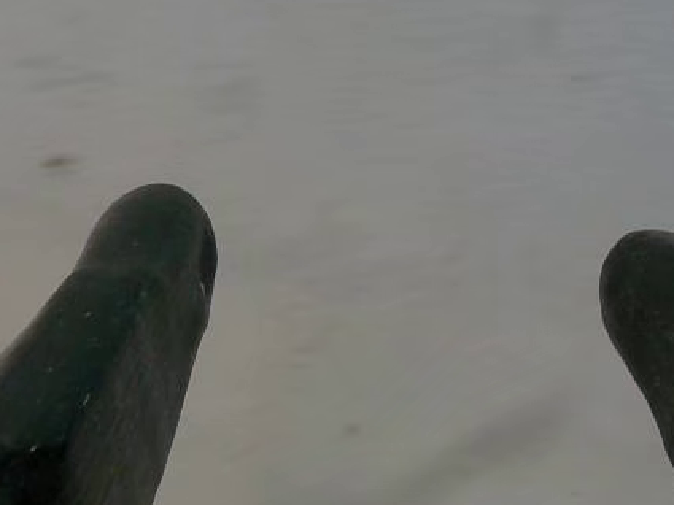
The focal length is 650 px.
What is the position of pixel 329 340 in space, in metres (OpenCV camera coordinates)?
(-0.004, 0.059, 0.440)

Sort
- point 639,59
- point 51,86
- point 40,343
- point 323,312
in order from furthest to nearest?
point 323,312, point 51,86, point 639,59, point 40,343

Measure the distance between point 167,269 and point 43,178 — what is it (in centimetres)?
33.3

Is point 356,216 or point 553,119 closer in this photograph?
point 553,119

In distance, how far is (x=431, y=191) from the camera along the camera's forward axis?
35.0 cm

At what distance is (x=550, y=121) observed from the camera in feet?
1.023

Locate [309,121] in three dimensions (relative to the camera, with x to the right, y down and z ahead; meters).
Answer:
(-0.014, -0.068, 0.330)

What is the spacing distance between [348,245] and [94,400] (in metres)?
0.323

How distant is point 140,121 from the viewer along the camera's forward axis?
342mm

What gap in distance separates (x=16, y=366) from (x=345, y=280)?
13.40 inches

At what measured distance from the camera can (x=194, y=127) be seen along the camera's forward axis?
341 millimetres

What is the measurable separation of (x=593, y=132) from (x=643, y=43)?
0.049 m

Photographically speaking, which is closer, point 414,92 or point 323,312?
point 414,92

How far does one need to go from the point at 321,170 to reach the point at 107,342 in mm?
288

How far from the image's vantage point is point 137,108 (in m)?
0.337

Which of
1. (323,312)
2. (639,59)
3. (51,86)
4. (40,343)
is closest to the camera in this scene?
(40,343)

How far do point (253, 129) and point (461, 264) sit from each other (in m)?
0.145

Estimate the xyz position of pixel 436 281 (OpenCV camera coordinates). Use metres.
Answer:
(0.061, 0.018, 0.394)

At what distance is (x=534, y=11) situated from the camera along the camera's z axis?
277 millimetres

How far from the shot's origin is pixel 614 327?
0.325ft

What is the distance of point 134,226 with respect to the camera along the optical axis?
0.289 feet

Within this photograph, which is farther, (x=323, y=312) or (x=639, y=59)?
(x=323, y=312)

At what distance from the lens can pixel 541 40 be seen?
0.285m
